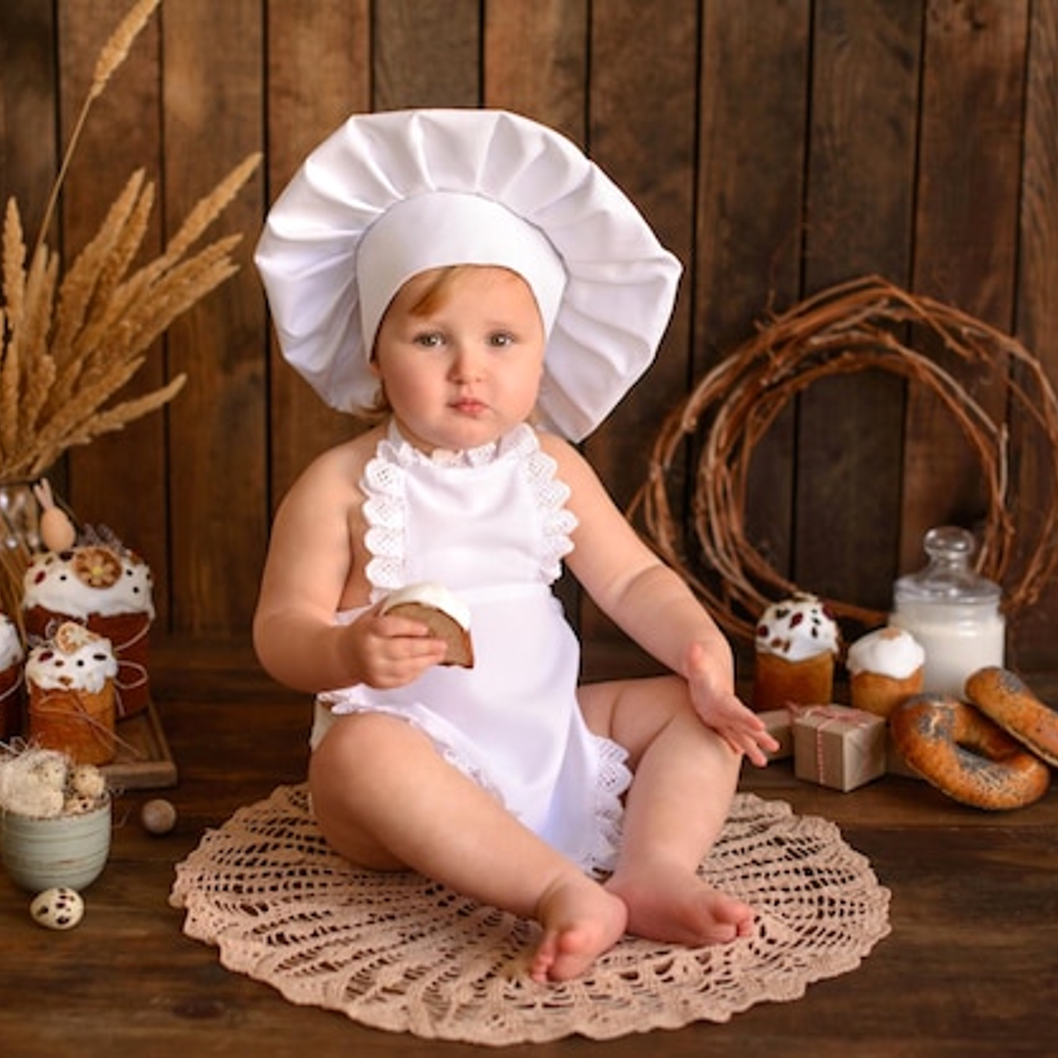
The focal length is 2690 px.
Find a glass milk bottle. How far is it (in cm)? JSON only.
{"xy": [950, 611], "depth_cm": 221.0}
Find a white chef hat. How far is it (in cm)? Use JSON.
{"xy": [454, 221], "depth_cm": 186.4}
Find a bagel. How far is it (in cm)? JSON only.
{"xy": [965, 755], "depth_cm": 204.1}
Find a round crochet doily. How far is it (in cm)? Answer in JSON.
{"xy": [489, 947], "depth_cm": 177.3}
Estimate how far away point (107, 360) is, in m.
2.23
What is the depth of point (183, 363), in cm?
242.2
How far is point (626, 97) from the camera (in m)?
2.37
